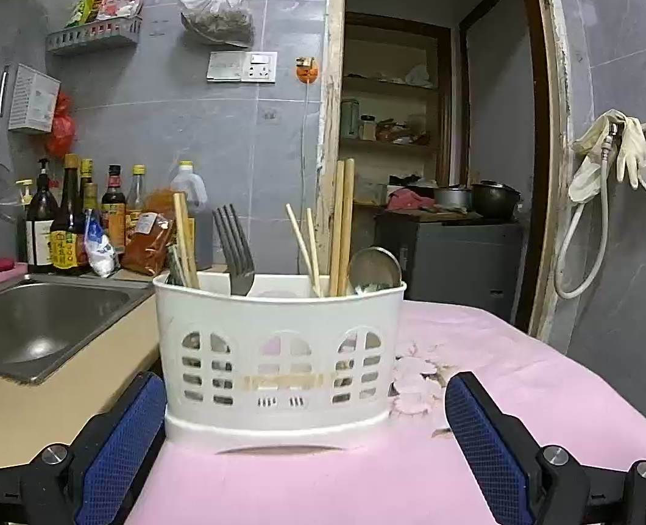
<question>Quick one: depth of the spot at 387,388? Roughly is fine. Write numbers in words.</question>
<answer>two hundred eighty-seven millimetres</answer>
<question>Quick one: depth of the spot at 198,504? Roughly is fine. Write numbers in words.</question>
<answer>one hundred ninety-one millimetres</answer>
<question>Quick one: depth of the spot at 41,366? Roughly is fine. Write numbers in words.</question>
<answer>three hundred eight millimetres</answer>
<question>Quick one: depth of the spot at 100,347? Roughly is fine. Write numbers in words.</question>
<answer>three hundred eighty-six millimetres</answer>
